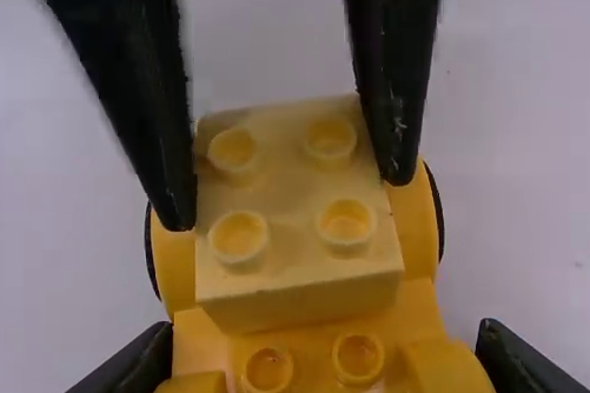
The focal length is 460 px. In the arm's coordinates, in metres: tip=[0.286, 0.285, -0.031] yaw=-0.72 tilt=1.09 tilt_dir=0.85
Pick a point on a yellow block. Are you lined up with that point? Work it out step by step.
Yellow block: at (299, 247)
Where the gripper would land if it went straight down: (329, 348)
Gap right in the picture ≈ -0.005 m
Gap up in the picture ≈ 0.007 m
Picture right, in the arm's axes = (cos(yaw), sin(yaw)) = (cos(-0.72), sin(-0.72)) = (0.752, -0.659)
Picture up, in the arm's axes = (-sin(yaw), cos(yaw)) = (0.659, 0.752)
Move = gap right × picture right + gap up × picture up = -0.005 × (0.752, -0.659) + 0.007 × (0.659, 0.752) = (0.001, 0.009) m
Goal = tip + move = (0.286, 0.285) + (0.001, 0.009) = (0.287, 0.294) m
Distance to move = √(0.001² + 0.009²) = 0.009 m
Lined up (within 0.02 m)? 0.009 < 0.02, so yes
